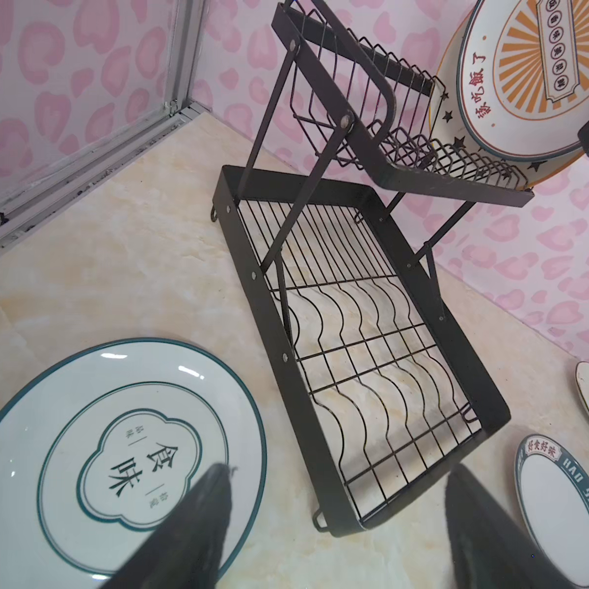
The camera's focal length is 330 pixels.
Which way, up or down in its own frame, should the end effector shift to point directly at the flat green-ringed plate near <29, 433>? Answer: down
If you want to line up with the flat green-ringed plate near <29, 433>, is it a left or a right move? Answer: left
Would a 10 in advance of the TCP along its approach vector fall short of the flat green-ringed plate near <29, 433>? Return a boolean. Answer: false
